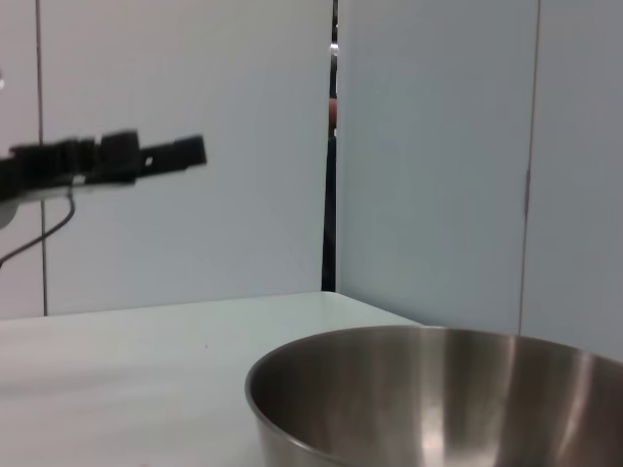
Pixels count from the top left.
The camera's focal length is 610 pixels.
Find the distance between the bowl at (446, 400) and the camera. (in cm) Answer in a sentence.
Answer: The camera is 40.7 cm from the bowl at (446, 400).
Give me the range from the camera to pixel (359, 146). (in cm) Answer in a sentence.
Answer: The depth is 94.2 cm.
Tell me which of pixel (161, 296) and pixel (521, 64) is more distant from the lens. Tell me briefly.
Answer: Probably pixel (161, 296).
